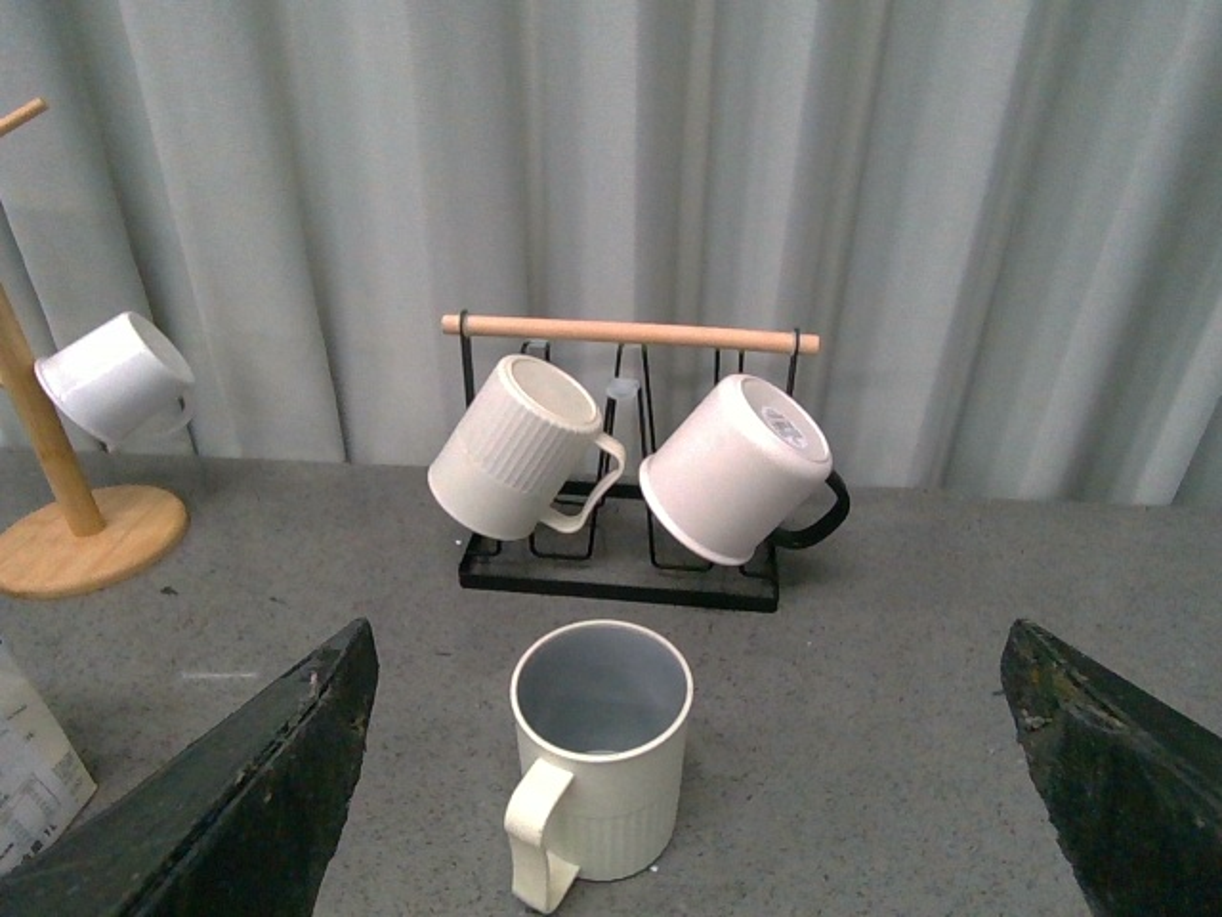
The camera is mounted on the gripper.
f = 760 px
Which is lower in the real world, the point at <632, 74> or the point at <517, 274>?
The point at <517, 274>
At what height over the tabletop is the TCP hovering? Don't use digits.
Twenty-eight centimetres
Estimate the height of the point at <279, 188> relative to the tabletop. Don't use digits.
Twenty-four centimetres
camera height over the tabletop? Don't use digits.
Thirty-five centimetres
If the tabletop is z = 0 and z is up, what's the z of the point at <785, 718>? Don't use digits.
Zero centimetres
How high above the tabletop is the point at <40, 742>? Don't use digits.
Five centimetres
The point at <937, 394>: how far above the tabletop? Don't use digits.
Nine centimetres
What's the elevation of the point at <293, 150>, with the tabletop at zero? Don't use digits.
Twenty-seven centimetres
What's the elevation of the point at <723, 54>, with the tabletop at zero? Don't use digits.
Thirty-three centimetres
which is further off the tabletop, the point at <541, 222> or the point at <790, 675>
The point at <541, 222>
